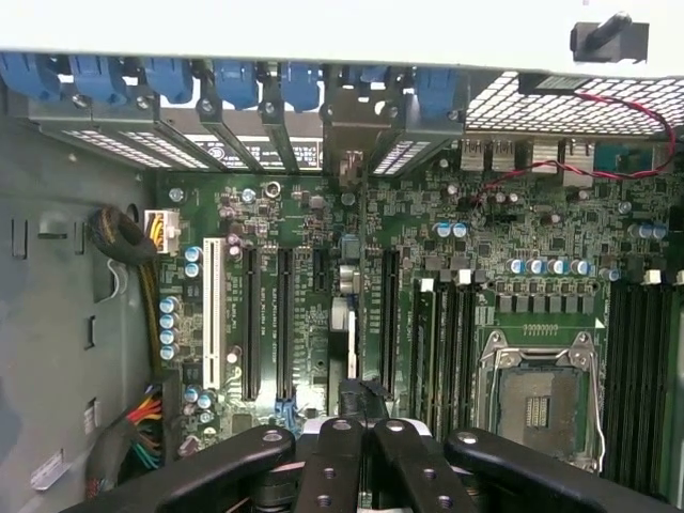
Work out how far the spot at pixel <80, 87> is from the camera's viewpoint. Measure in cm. about 12.4 cm
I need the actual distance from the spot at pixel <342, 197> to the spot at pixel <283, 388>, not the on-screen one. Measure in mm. about 119 mm
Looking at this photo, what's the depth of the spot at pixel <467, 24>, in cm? about 9.8 cm
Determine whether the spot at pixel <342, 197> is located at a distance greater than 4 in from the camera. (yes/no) yes
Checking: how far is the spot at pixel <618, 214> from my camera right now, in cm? about 25.7 cm
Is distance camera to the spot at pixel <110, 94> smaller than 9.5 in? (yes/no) yes
